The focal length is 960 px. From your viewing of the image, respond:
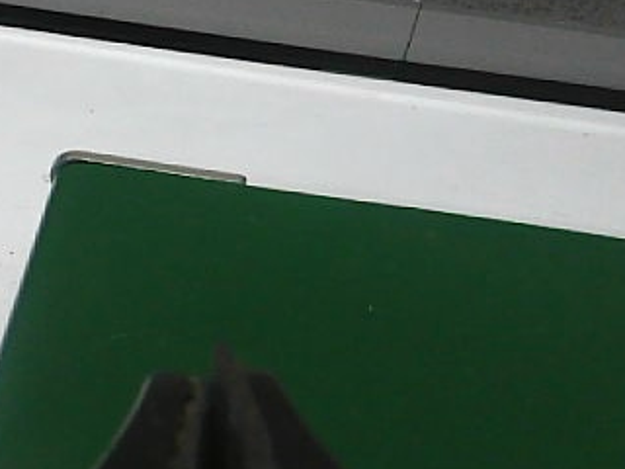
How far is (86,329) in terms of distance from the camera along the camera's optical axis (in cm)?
33.6

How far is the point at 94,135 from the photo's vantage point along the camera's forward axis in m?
0.497

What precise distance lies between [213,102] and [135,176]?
0.153 metres

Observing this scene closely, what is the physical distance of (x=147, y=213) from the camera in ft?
1.232

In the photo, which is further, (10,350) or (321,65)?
(321,65)

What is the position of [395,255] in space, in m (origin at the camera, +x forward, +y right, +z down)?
(0.383, 0.032, 0.008)

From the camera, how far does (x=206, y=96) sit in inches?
20.96

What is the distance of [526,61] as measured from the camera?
566 mm

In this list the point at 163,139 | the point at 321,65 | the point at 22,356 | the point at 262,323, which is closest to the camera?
the point at 22,356

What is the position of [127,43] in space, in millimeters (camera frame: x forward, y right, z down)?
(558, -109, -113)

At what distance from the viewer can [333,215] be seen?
0.391m

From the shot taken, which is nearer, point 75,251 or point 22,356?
point 22,356

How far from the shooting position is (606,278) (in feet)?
1.292

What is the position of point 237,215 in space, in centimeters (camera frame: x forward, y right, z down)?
(38.3, -3.0, -0.7)

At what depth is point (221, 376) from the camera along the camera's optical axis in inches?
4.68

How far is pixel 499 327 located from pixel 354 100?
0.217 m

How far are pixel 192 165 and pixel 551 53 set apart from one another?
21.7 cm

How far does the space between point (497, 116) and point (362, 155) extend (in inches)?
3.57

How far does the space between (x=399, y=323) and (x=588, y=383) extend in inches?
2.72

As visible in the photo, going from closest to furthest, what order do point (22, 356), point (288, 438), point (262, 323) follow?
point (288, 438)
point (22, 356)
point (262, 323)

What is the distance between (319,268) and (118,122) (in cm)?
18.6

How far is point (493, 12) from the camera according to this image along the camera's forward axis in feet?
1.743

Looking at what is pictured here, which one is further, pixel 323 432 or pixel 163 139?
pixel 163 139
